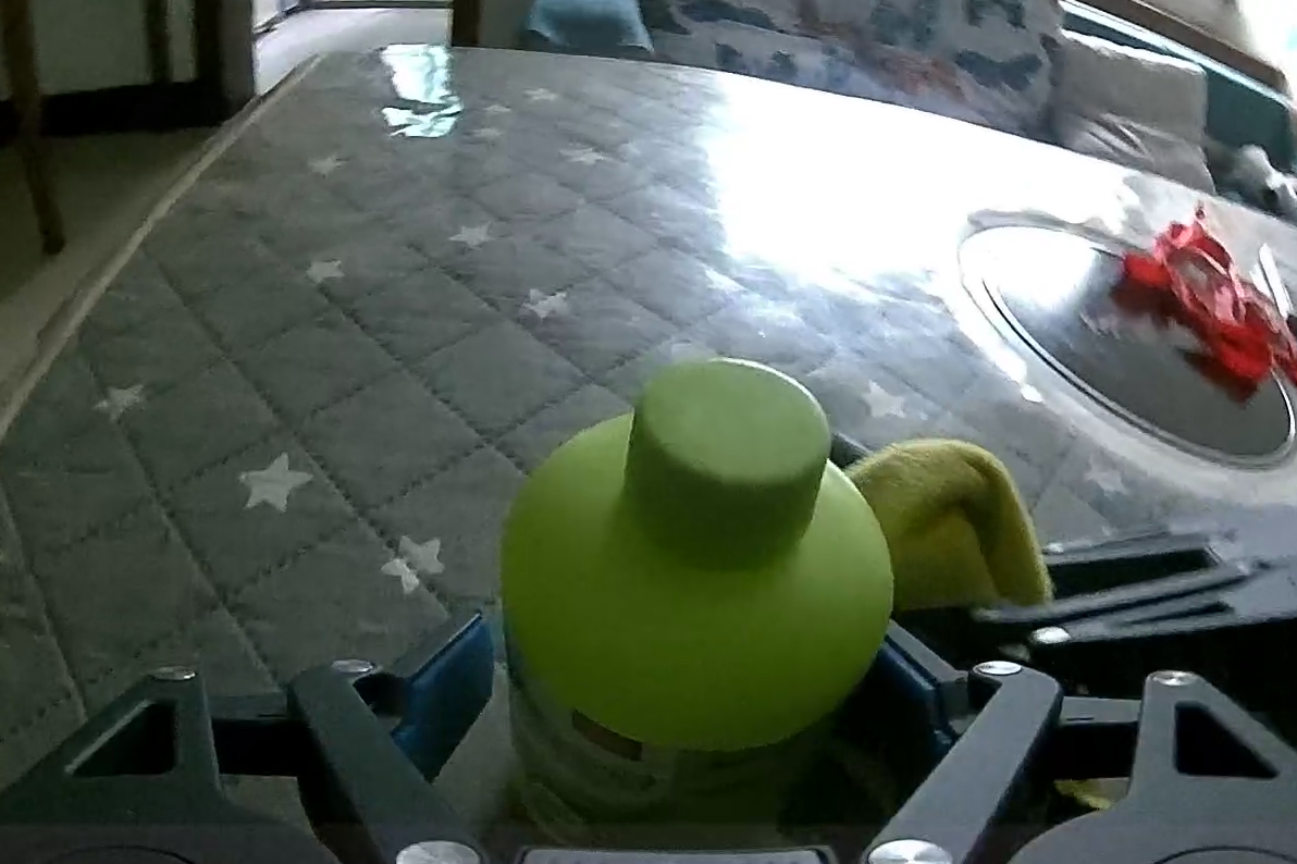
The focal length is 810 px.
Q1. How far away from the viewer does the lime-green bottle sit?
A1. 0.103 m.

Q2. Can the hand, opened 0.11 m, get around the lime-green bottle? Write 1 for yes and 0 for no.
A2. 1

